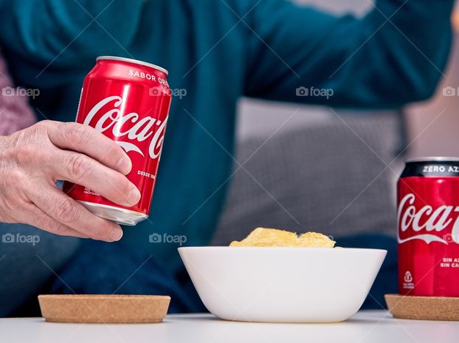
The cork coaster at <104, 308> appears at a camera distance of 82.8 centimetres.
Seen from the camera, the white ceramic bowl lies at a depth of 80.6 centimetres.
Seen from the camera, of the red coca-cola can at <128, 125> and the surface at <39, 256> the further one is the surface at <39, 256>.
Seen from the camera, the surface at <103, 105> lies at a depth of 79.2 centimetres.
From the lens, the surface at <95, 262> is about 106.1 centimetres away.
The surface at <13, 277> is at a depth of 100.3 centimetres.
